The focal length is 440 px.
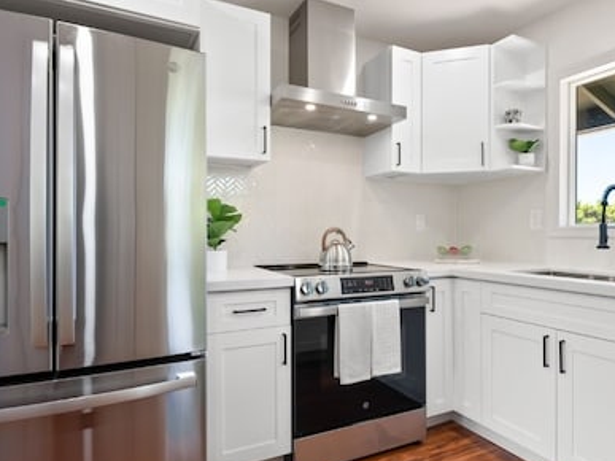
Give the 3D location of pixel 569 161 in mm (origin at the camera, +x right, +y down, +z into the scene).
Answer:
(1609, -422, 2554)

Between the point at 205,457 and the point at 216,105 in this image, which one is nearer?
the point at 205,457

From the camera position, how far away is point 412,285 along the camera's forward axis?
225 centimetres

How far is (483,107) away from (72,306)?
2378 millimetres

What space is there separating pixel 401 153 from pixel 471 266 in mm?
828

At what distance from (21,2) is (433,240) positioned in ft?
8.82

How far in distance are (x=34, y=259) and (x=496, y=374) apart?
2062 millimetres

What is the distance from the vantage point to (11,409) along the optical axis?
130 centimetres

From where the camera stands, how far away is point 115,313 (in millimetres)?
1477

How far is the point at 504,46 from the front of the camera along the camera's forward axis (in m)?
2.63

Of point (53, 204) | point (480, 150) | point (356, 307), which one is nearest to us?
point (53, 204)

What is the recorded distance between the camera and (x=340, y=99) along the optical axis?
2.31 meters

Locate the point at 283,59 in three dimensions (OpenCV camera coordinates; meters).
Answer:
(-0.14, -1.08, 2.80)

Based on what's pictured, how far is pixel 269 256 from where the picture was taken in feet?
8.91

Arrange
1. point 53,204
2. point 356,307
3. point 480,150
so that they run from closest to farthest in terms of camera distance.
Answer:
point 53,204
point 356,307
point 480,150

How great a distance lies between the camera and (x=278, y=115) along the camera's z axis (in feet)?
8.29

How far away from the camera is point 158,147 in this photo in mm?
1552

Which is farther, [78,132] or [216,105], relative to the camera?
[216,105]

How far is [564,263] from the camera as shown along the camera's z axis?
248cm

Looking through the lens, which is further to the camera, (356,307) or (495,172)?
(495,172)

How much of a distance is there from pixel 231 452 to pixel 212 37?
193cm

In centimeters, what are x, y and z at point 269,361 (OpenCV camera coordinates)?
(-16, 59, 196)

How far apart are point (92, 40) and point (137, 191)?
1.62 feet
